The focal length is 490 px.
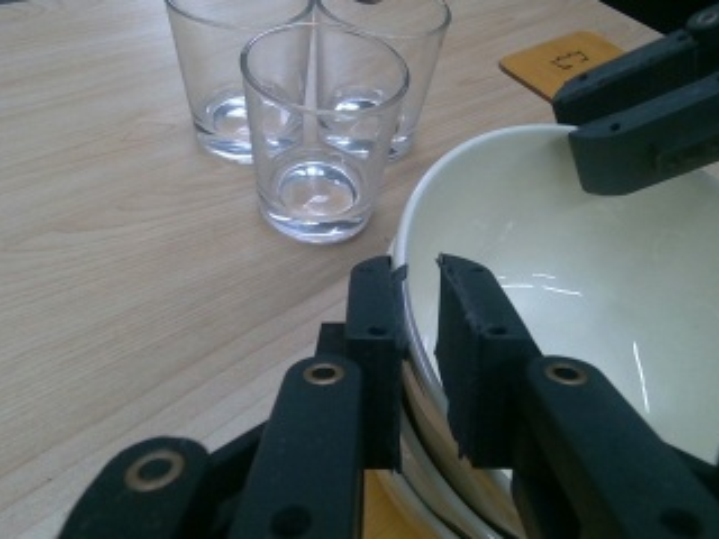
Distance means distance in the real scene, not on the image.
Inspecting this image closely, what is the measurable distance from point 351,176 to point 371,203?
0.032 metres

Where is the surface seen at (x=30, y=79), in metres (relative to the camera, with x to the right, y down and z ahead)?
(-0.210, -0.121, 0.312)

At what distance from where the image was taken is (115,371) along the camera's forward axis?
202 millimetres

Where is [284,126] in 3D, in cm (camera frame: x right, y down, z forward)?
(-3.1, -5.9, 20.1)

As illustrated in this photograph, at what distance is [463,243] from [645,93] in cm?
6.7

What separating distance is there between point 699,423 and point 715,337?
28 mm

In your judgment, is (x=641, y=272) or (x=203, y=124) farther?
(x=203, y=124)

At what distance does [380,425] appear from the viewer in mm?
77

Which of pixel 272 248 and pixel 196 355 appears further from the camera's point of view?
pixel 272 248

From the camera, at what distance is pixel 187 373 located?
206 millimetres

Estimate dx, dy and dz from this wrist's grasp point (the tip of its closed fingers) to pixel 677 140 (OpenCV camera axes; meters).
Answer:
(0.065, -0.038, 0.001)

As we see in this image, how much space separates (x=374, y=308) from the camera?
0.082 m

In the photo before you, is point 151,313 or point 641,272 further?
point 151,313

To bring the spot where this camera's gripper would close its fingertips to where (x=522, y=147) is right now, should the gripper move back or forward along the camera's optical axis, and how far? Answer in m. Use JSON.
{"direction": "forward", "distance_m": 0.024}

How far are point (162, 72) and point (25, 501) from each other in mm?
272

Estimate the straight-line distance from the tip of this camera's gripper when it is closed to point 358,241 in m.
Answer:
0.152

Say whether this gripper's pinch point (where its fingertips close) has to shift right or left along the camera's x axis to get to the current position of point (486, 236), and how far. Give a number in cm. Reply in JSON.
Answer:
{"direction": "right", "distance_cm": 3.0}

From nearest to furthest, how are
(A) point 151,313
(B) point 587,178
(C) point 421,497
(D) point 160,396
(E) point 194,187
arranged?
(C) point 421,497, (B) point 587,178, (D) point 160,396, (A) point 151,313, (E) point 194,187

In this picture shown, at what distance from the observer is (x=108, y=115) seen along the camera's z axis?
0.985 feet

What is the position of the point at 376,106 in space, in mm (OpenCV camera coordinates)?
(7, -66, 198)

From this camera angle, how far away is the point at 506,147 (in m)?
0.134

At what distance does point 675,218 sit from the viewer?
157 mm

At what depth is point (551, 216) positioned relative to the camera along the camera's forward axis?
16.3 cm

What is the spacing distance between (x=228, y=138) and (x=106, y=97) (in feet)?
0.322

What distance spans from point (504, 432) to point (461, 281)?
0.026m

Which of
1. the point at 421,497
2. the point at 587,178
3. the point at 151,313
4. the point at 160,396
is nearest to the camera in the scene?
the point at 421,497

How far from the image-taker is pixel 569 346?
174mm
